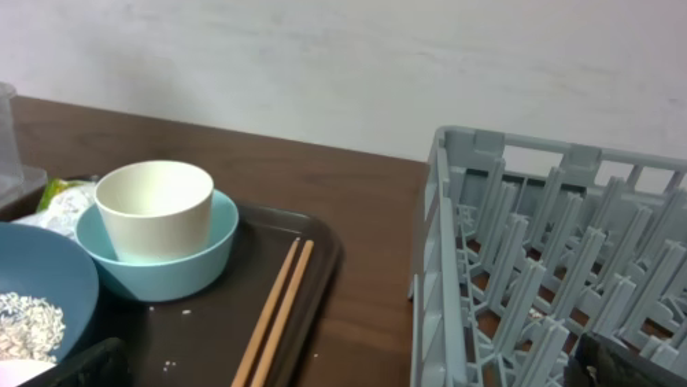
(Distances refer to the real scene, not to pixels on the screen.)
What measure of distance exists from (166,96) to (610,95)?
1.933ft

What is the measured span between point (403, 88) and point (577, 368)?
51.9 centimetres

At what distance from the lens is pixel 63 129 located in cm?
59.4

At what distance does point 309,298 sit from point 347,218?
138mm

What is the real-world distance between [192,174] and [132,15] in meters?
0.400

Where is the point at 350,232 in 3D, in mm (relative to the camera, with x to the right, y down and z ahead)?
(7, 39, 444)

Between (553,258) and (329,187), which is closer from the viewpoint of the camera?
(553,258)

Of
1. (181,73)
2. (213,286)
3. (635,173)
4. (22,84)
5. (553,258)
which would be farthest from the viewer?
(22,84)

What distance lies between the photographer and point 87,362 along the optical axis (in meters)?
0.079

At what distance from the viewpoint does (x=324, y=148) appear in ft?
2.032

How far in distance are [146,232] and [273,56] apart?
0.378 m

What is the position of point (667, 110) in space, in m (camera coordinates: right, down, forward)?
(0.389, -0.099, 0.535)

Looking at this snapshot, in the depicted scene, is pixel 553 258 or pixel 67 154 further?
pixel 67 154

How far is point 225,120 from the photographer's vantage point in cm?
64.6

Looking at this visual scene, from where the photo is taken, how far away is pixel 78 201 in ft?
1.208

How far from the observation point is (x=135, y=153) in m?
0.553

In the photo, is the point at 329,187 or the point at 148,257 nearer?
the point at 148,257

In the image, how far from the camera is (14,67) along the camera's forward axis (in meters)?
0.673

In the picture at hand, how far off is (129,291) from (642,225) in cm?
42.5

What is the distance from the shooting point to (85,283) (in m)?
0.281

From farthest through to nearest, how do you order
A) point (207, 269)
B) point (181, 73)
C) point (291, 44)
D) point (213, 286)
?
point (181, 73) → point (291, 44) → point (213, 286) → point (207, 269)

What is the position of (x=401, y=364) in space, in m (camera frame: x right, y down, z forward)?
(0.040, 0.118, 0.303)

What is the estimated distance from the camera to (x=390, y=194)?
0.524 meters
